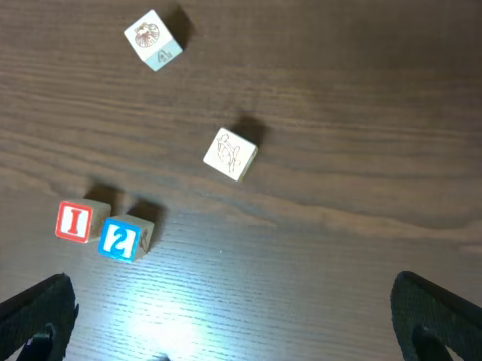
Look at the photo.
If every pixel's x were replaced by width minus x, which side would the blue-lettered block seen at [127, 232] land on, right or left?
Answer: right
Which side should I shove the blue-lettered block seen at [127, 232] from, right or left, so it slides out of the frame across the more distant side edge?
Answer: left
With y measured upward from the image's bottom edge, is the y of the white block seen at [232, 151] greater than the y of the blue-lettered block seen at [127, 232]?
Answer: yes
